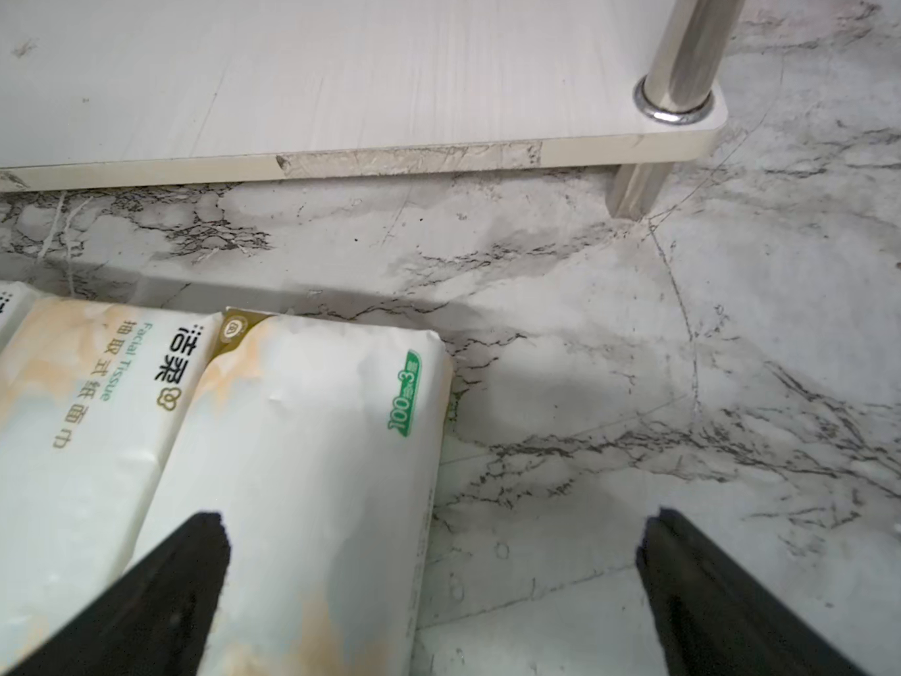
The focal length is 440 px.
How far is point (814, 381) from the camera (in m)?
0.19
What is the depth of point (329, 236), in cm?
26.0
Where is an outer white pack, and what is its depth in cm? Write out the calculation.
Pixel: (307, 447)
Edge pixels: (156, 491), (427, 530)
Apparent size = sqrt((427 - 156)**2 + (530 - 491)**2) = 274 px
Real size ~ 9.1 cm
Distance = focal length * real size / apparent size = 440 * 9.1 / 274 = 14.6 cm
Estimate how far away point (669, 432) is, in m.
0.19
